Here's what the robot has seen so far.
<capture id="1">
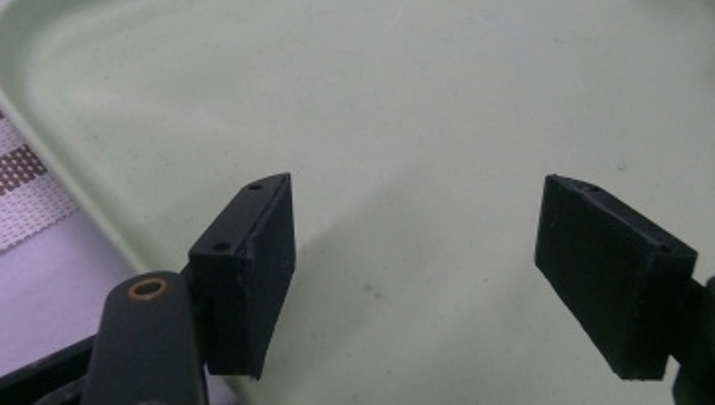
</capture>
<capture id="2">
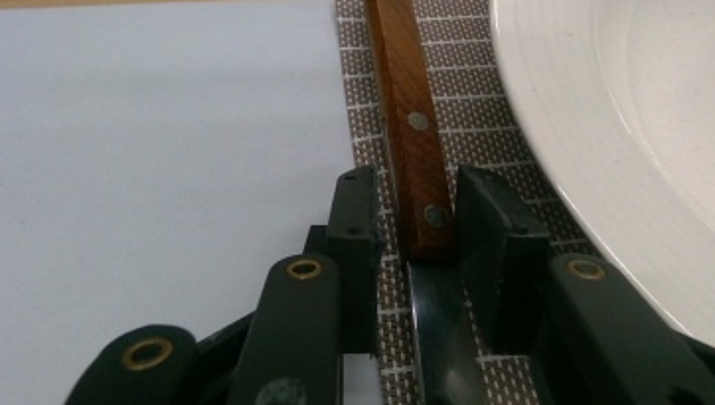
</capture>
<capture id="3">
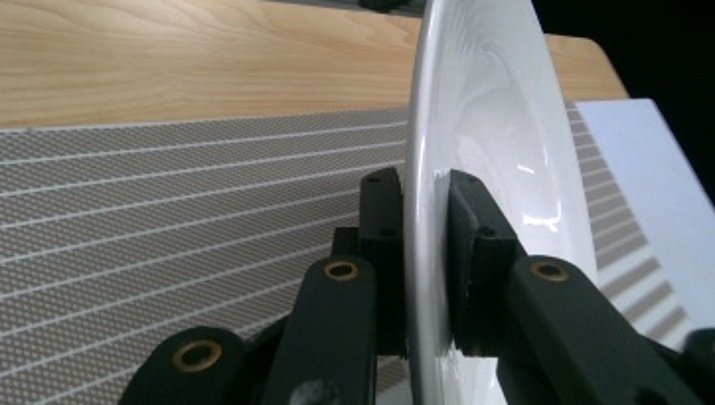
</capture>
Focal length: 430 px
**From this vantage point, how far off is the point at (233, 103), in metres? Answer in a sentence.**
Along the camera's viewing axis, the point at (233, 103) is 0.250 m out.

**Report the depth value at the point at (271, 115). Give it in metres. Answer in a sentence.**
The point at (271, 115) lies at roughly 0.259 m from the camera.

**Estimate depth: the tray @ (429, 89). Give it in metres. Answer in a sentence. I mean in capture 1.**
The depth at the tray @ (429, 89) is 0.172 m.

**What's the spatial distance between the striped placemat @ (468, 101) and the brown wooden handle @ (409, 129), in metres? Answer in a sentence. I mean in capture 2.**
The direct distance between the striped placemat @ (468, 101) and the brown wooden handle @ (409, 129) works out to 0.042 m.

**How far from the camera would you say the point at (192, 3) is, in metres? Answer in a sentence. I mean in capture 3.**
The image puts the point at (192, 3) at a depth of 0.262 m.

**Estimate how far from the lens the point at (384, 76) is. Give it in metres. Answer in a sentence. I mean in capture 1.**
In camera coordinates, the point at (384, 76) has a depth of 0.169 m.

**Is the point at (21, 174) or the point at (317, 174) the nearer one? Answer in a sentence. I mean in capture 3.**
Between the point at (317, 174) and the point at (21, 174), the nearer to the camera turns out to be the point at (21, 174).

